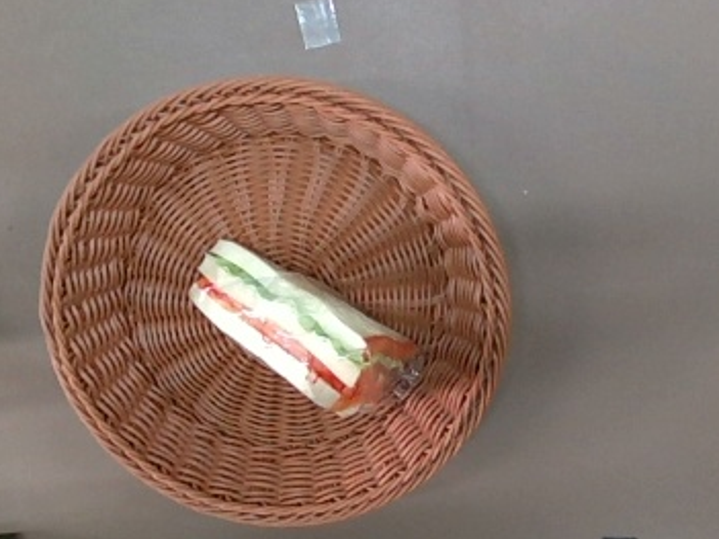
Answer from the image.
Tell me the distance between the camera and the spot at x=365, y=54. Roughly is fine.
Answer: 52 cm
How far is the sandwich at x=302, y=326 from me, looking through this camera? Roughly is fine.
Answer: 46 cm
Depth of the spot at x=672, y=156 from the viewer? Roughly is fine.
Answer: 52 cm
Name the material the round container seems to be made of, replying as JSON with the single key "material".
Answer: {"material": "woven wicker or wicker-like strands"}
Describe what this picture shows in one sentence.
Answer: A wrapped sandwich with green and red fillings lies in a round brown woven basket on a plain grey surface, with a small piece of clear tape or plastic nearby.
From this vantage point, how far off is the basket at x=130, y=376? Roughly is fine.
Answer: 56 cm
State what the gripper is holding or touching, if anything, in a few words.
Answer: Nothing that can be seen.
